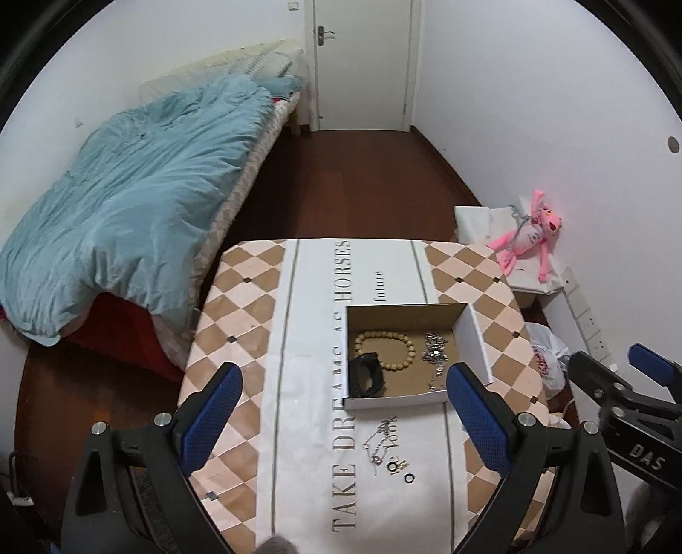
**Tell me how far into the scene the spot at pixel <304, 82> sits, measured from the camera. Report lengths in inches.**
About 62.9 inches.

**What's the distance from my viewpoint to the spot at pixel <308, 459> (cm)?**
About 27.7 centimeters.

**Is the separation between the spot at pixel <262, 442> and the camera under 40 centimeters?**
Yes.

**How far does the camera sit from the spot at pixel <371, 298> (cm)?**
About 42.8 centimeters.

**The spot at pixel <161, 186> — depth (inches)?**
About 15.9 inches.

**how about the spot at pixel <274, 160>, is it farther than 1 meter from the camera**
Yes.

